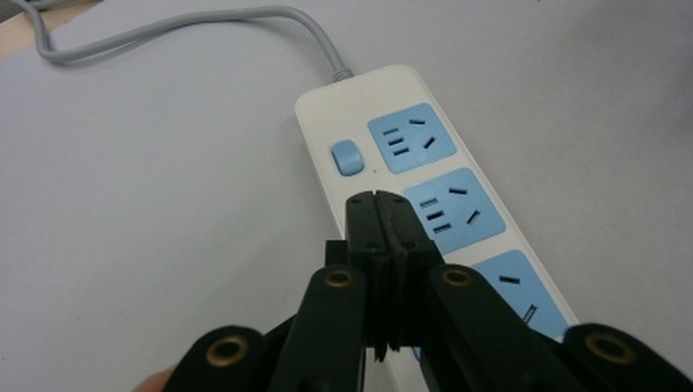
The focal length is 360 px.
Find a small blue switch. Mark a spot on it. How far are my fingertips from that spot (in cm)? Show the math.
Where the fingertips would meet: pixel (376, 219), depth: about 11.4 cm
Small blue switch: pixel (348, 159), depth: about 16.9 cm
Ahead = object depth - fingertip depth = 16.9 - 11.4 = 5.5 cm
Right of the fingertips: about -0.8 cm
Down from the fingertips: about -2.5 cm
Distance = sqrt(ahead^2 + right^2 + down^2) = sqrt(5.5^2 + (-0.8)^2 + (-2.5)^2) = 6.1 cm
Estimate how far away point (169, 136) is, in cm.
22.4
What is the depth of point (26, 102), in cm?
24.9
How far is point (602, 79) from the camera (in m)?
0.220
